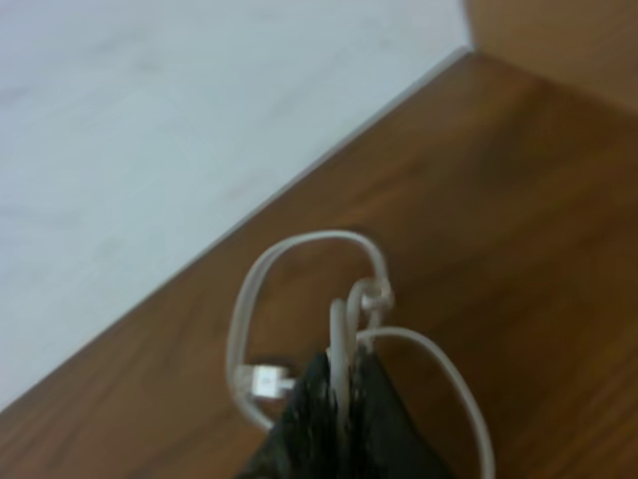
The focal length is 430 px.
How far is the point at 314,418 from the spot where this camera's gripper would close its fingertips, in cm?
3.1

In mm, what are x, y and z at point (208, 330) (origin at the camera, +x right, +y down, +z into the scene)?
(-62, 51, 244)

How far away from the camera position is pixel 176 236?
27.0 cm

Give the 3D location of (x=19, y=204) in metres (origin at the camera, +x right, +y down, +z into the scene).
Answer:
(-0.149, -0.018, 0.217)

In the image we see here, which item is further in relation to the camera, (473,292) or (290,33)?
(290,33)

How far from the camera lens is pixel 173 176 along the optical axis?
0.249 meters

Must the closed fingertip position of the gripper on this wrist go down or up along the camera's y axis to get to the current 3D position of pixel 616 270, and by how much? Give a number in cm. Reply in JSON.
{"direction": "up", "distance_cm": 2.1}

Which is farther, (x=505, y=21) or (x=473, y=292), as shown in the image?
(x=505, y=21)

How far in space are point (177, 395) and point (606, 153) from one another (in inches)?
9.83

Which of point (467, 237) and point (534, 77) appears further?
point (534, 77)

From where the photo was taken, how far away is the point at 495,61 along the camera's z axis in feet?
0.904

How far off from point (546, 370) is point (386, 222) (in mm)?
108

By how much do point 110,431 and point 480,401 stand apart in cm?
18.9

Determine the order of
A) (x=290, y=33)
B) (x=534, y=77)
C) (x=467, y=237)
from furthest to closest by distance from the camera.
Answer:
(x=534, y=77), (x=290, y=33), (x=467, y=237)

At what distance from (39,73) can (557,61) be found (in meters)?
0.262

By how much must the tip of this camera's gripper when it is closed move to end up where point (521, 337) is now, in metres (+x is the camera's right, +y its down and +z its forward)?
(0.081, 0.006, 0.081)

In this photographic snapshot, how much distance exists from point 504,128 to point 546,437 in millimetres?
164

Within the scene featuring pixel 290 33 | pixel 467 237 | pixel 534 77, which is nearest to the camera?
pixel 467 237

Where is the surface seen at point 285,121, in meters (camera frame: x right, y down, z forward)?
(-0.020, -0.072, 0.264)

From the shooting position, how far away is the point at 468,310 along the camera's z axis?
0.191 metres

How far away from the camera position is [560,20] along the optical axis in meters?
0.218

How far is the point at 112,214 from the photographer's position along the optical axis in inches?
9.58

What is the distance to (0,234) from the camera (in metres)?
0.221

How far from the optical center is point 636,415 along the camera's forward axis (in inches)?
5.75

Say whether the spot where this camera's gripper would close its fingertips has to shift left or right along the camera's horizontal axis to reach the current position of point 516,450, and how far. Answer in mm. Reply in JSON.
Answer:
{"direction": "right", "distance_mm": 69}

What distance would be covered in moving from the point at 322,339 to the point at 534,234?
113 mm

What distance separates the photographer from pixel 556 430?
153 millimetres
